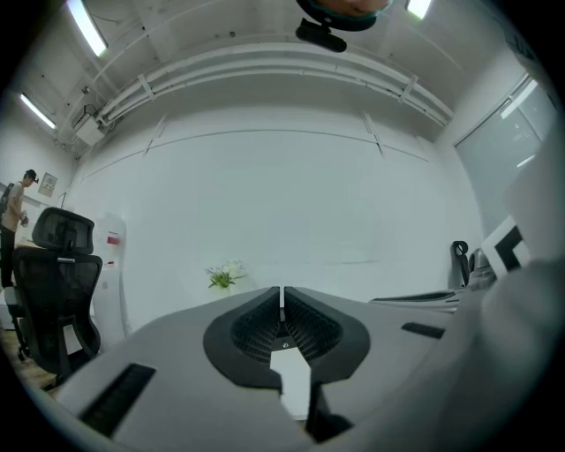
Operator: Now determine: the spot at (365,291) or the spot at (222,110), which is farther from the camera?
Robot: the spot at (222,110)
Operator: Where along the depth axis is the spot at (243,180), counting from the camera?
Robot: 851 millimeters
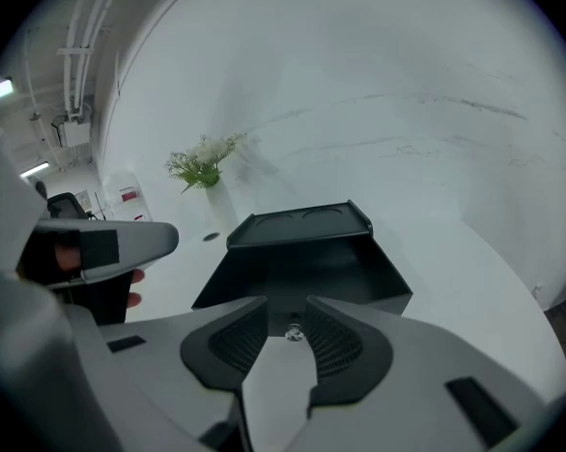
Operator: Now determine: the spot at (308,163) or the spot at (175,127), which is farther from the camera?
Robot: the spot at (175,127)
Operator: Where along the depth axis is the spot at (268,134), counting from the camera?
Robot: 350 millimeters
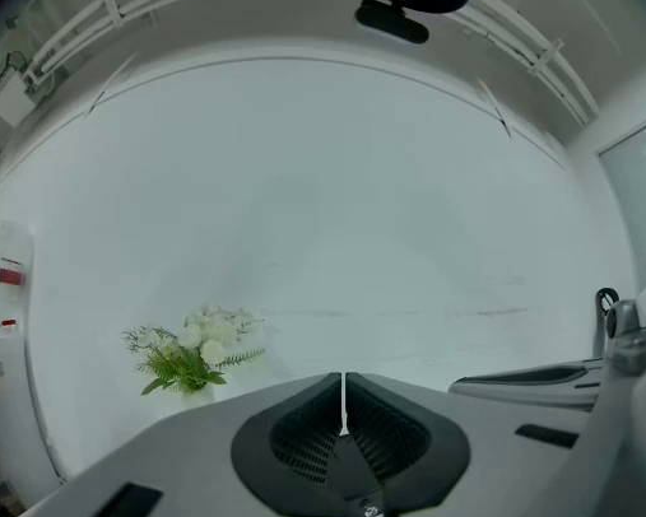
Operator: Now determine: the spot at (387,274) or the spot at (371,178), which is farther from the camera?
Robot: the spot at (371,178)
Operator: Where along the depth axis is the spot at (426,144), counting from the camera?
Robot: 549 millimeters
